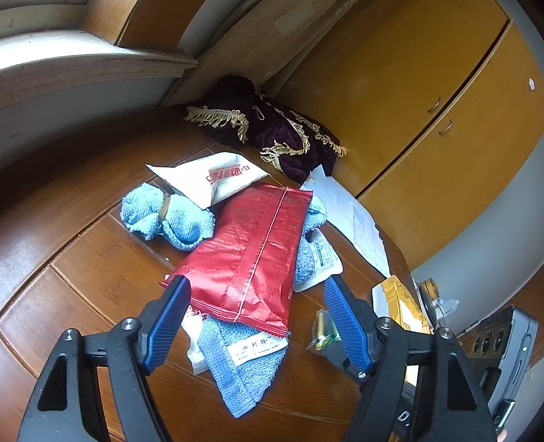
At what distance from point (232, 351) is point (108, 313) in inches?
3.17

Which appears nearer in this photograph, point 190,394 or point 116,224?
point 190,394

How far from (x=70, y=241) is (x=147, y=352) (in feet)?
0.363

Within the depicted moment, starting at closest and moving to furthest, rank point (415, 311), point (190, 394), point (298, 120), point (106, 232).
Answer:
point (190, 394) → point (106, 232) → point (415, 311) → point (298, 120)

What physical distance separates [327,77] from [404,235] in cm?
57.8

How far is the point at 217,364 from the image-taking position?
0.112 metres

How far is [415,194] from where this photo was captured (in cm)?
62.4

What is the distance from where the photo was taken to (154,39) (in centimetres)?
16.4

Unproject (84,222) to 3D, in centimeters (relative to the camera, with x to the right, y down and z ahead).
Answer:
(-13.6, 0.2, 12.3)

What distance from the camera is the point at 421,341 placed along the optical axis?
65mm

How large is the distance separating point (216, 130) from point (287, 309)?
29.1cm

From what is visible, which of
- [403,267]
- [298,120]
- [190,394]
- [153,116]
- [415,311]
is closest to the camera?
[190,394]

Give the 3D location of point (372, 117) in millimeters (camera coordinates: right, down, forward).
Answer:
(291, -292, 551)

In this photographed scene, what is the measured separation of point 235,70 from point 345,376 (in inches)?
18.20

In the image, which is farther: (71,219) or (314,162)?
(314,162)

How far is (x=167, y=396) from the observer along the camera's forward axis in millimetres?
92

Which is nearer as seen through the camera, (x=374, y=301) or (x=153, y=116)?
(x=153, y=116)

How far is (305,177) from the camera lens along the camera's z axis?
422mm

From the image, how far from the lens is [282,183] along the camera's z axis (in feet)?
1.272

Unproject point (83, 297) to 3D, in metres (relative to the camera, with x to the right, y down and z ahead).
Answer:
(-0.113, 0.047, 0.095)

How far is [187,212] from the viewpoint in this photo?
15.4cm

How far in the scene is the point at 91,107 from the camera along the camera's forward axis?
0.166 m

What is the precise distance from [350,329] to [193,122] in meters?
0.355
